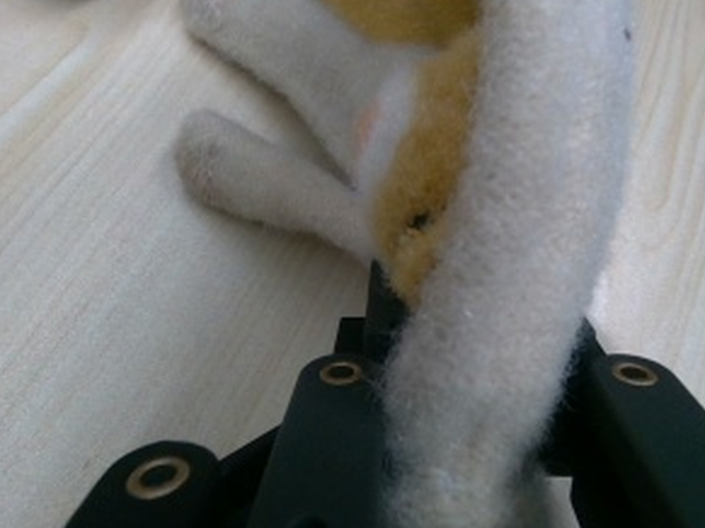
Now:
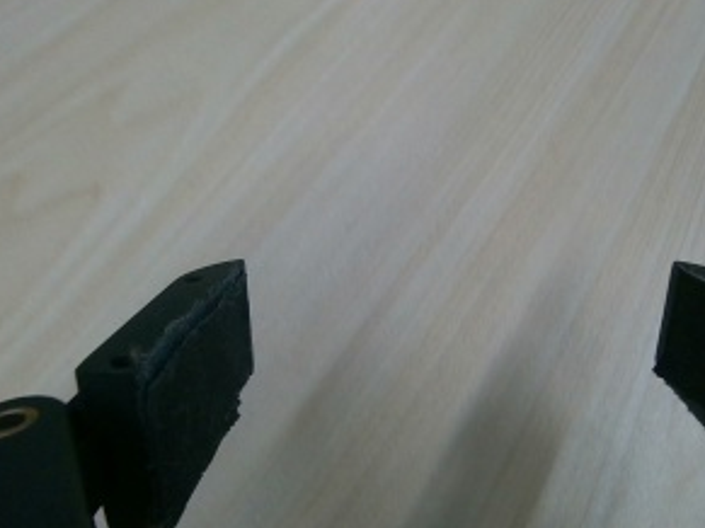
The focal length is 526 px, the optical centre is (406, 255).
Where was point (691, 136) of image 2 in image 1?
hidden
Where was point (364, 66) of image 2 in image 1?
[114, 184]
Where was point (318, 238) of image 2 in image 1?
[39, 486]
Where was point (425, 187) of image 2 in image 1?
[204, 377]
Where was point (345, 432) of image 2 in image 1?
out of view
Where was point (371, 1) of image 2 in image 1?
[127, 73]
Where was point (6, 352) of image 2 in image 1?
out of view
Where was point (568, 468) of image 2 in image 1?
out of view
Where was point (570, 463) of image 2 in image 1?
out of view
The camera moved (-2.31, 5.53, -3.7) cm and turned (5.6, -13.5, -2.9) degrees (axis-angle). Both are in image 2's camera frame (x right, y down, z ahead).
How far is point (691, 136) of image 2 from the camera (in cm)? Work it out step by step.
In image 1: hidden, so can't triangulate
Depth ≈ 16.6 cm
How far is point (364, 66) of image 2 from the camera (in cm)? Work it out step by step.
In image 1: (114, 184)
Lens distortion: small
With the camera's turn undone = (114, 184) rotated by (-5.6, 13.5, 2.9) degrees = (264, 230)
Disparity in y = 230 - 66 = 164 px
Pixels from centre = 230 - 255 = -25 px
Depth = (focal length × move down - pixels from centre × move ahead) / disparity = (526 × 5.53 - (-25) × (-3.7)) / 164 = (2908.78 - 92.5) / 164 = 2816.28 / 164 = 17.2 cm
